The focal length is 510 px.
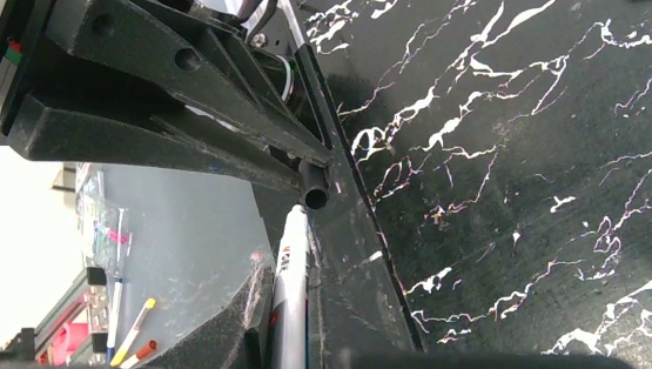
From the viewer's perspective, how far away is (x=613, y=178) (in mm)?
295

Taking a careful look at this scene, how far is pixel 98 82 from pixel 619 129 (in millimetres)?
277

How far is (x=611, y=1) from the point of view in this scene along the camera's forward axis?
12.42 inches

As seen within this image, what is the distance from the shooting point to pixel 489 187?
0.350 m

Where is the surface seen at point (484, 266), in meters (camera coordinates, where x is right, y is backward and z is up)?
(0.106, -0.341, -0.055)

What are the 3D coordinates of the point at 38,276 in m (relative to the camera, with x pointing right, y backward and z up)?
(-1.218, -2.105, -0.390)

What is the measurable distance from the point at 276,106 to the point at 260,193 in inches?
11.77

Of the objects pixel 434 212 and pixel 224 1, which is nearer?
pixel 434 212

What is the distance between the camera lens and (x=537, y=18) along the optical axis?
34.8 centimetres

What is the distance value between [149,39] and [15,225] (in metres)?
2.379

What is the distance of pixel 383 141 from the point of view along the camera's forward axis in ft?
1.394

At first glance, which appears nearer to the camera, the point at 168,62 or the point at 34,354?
the point at 168,62

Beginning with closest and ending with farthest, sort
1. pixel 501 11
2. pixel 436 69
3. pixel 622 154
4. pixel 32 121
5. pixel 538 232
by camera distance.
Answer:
1. pixel 32 121
2. pixel 622 154
3. pixel 538 232
4. pixel 501 11
5. pixel 436 69

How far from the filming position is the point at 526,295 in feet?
1.042

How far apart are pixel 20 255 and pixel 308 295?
238.8cm

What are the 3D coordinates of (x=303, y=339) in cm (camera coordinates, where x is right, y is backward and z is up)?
(-0.5, -10.4, -3.2)

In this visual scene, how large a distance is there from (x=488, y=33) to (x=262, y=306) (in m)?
0.326

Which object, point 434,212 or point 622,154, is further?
point 434,212

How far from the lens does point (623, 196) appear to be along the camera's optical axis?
29.0cm

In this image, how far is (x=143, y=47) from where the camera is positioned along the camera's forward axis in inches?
6.87

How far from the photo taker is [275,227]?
0.505 meters

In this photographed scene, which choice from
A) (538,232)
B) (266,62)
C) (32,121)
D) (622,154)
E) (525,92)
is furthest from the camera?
(266,62)

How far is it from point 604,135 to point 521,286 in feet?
0.338
